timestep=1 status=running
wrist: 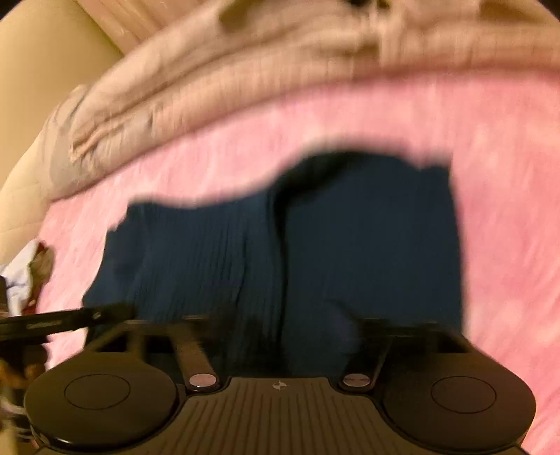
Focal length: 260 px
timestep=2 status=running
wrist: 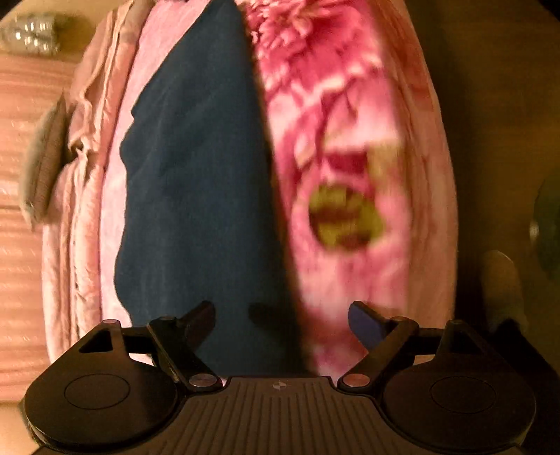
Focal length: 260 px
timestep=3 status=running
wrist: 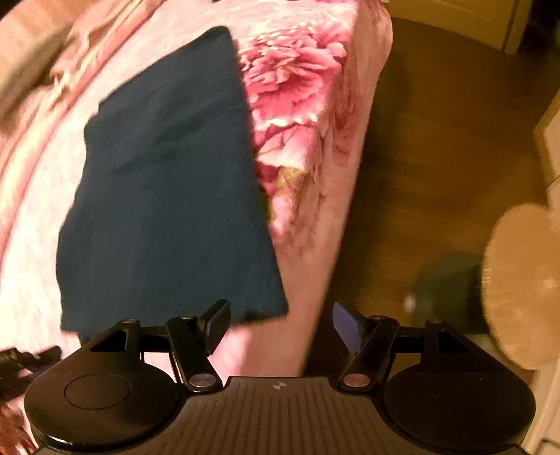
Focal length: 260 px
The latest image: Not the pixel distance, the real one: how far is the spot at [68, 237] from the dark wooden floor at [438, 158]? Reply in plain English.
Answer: Approximately 101.6 cm.
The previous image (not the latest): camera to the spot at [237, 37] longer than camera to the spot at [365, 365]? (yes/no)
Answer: yes
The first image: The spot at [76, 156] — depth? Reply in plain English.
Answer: Close to 50.4 cm.
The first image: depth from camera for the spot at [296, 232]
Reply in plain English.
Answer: Roughly 23.7 cm from the viewpoint.
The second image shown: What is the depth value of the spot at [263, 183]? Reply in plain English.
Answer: About 18.8 cm.
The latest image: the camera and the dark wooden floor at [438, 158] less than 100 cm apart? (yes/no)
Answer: yes
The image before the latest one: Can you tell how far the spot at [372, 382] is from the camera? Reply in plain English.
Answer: About 5.6 cm.
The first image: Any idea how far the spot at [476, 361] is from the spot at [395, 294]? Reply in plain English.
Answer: Best guess: 12.7 cm.
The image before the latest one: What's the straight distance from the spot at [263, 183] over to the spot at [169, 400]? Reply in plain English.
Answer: Somewhere around 16.2 cm.
